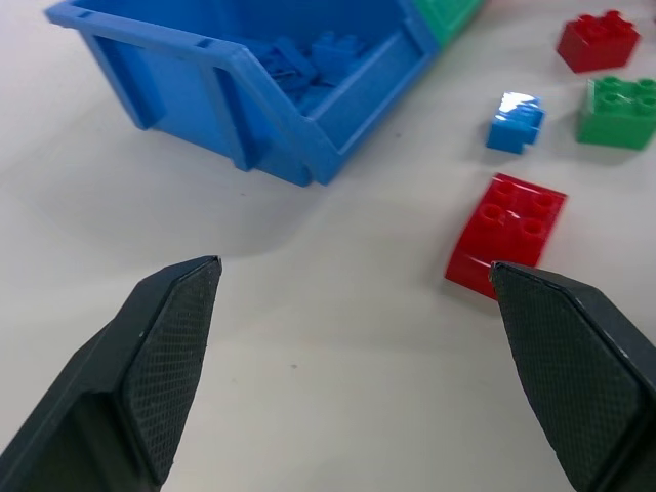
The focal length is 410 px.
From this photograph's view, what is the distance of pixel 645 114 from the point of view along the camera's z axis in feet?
0.645

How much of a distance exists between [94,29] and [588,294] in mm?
246

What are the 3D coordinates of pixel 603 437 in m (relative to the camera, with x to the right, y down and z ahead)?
(0.044, 0.030, 0.063)

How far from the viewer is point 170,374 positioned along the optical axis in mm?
70

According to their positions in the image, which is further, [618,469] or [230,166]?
[230,166]

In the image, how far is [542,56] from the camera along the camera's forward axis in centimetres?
26.5

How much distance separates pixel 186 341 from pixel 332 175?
0.134 meters

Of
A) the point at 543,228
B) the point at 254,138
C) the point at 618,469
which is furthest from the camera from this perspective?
the point at 254,138

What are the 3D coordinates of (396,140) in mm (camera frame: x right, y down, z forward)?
(39, -62, 234)

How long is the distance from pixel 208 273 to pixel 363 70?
0.503ft

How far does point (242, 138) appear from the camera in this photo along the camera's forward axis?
0.690ft

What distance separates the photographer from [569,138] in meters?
0.217

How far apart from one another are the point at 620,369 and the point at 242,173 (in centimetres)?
20.8

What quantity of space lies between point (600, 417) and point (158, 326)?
0.240 feet

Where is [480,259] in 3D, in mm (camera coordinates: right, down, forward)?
(61, 5, 163)

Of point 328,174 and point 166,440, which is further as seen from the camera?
point 328,174

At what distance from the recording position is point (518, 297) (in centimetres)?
9.0

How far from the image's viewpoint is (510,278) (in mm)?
94

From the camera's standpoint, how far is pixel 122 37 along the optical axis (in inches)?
7.72

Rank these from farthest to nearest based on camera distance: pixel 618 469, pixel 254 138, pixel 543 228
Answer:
pixel 254 138, pixel 543 228, pixel 618 469

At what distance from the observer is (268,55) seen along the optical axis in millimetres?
271

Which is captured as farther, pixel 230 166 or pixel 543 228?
pixel 230 166

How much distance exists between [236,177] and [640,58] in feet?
0.850
